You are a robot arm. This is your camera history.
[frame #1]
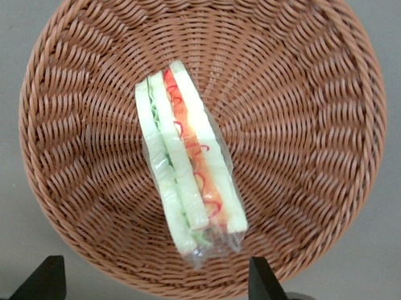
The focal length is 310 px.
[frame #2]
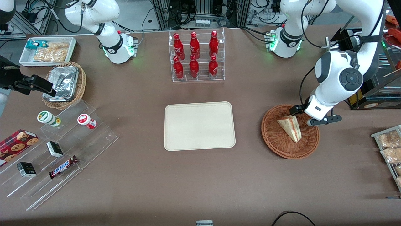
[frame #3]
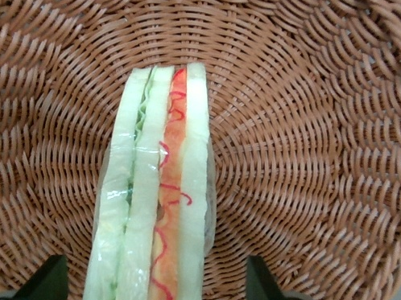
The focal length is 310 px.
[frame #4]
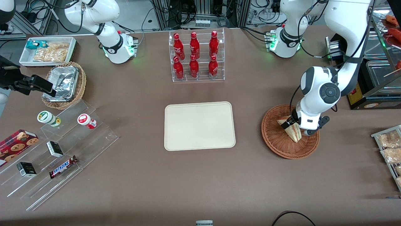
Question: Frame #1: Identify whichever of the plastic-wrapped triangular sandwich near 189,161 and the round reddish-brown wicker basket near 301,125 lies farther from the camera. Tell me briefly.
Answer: The round reddish-brown wicker basket is further away.

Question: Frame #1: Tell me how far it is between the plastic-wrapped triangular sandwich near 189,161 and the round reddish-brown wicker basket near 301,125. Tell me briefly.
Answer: It's about 0.13 meters.

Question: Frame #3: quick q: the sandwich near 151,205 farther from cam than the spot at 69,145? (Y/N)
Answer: N

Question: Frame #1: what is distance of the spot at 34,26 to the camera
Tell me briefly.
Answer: I'd say 0.28 meters.

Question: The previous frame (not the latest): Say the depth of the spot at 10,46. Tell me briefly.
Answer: That's 0.18 meters.

